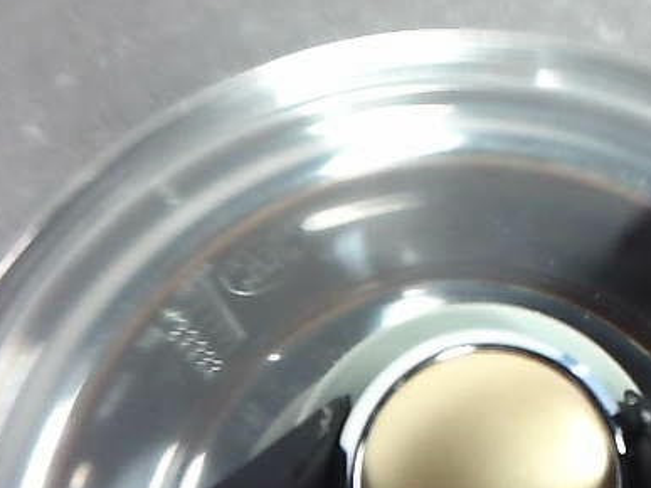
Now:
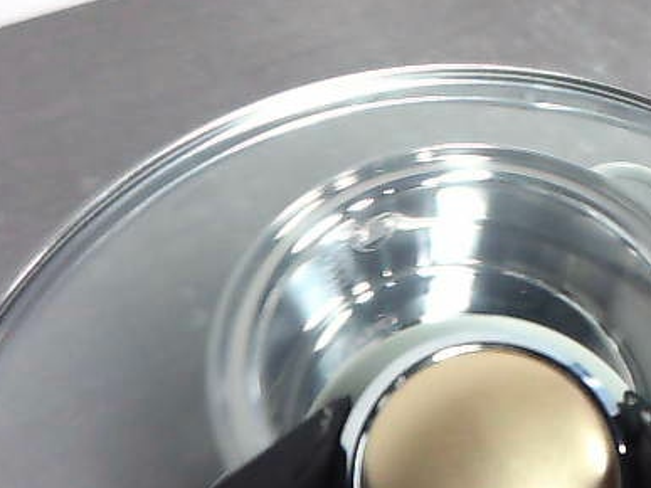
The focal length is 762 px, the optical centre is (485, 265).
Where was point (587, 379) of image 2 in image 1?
moved
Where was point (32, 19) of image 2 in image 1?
out of view
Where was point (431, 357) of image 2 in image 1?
moved
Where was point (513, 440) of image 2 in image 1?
moved
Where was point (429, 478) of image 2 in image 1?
moved
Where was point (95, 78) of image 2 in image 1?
out of view
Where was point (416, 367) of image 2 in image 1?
moved
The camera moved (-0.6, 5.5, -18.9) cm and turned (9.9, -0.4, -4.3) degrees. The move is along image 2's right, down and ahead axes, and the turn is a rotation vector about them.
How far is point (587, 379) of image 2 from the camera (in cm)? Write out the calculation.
Match in image 1: it moved, so can't triangulate
Estimated depth: about 11.4 cm
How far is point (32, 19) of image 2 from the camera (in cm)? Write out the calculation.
Match in image 1: out of view, so can't triangulate
Estimated depth: about 66.8 cm
